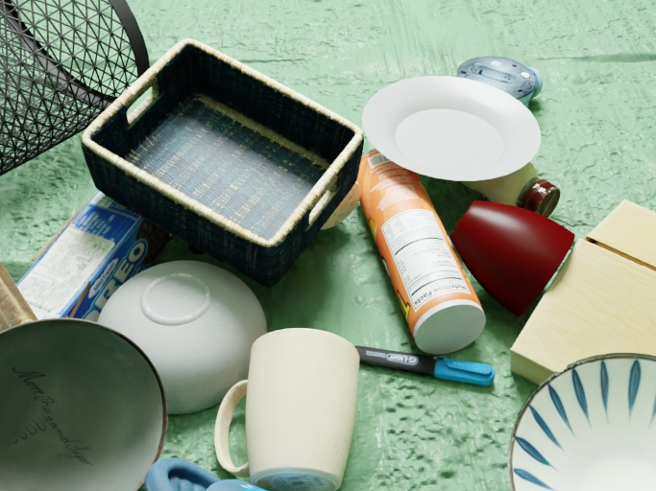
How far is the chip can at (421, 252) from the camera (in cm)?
79.3
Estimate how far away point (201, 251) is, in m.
0.823
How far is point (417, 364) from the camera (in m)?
0.719
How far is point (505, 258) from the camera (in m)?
0.734
